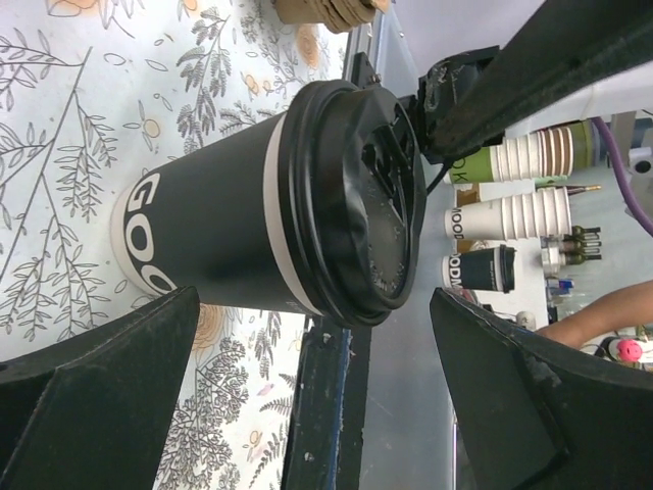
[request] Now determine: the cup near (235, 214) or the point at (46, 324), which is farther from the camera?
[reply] The point at (46, 324)
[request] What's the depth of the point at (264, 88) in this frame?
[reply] ~28.9cm
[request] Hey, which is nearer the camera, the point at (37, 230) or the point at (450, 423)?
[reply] The point at (37, 230)
